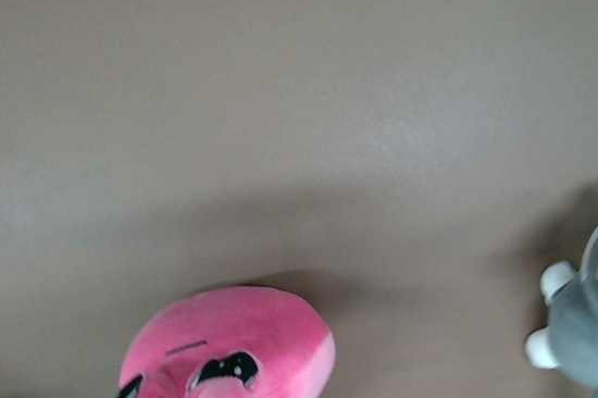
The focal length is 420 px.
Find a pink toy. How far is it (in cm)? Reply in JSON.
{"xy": [240, 353], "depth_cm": 29.2}
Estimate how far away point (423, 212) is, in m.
0.42
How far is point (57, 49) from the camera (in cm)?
39.1
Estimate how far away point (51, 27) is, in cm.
38.7
